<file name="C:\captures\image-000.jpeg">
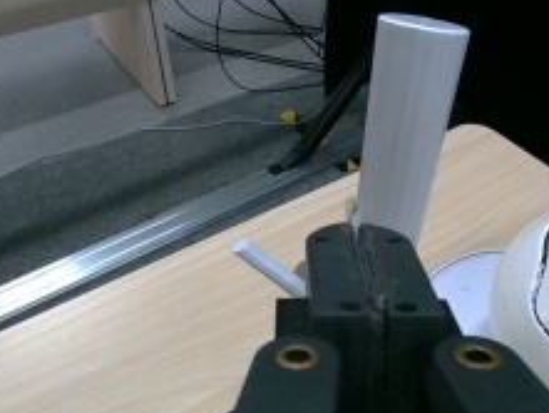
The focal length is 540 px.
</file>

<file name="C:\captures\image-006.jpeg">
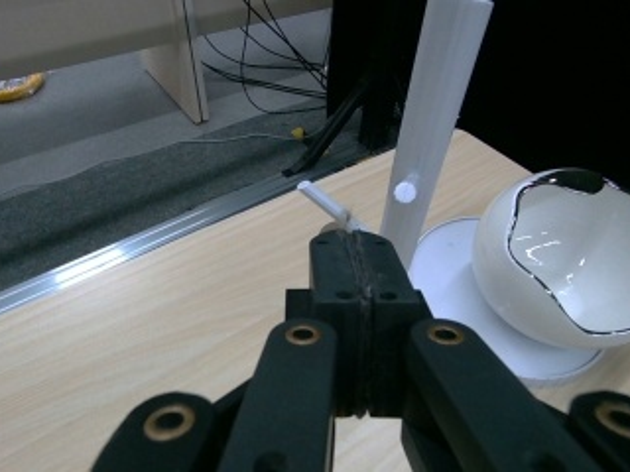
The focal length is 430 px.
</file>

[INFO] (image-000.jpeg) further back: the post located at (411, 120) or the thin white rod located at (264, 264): the thin white rod
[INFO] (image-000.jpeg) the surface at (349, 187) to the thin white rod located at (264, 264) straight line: 268 mm
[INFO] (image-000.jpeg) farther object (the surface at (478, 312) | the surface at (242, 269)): the surface at (242, 269)
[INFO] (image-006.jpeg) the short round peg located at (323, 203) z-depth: 218 mm
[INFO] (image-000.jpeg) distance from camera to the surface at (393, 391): 80 mm
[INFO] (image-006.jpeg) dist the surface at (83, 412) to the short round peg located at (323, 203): 230 mm
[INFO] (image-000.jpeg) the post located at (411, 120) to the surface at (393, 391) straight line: 77 mm
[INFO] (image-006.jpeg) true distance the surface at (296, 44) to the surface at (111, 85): 793 mm
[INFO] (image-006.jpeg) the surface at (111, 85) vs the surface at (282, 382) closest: the surface at (282, 382)
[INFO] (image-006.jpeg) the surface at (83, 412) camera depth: 296 mm
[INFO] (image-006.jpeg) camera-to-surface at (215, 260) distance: 390 mm
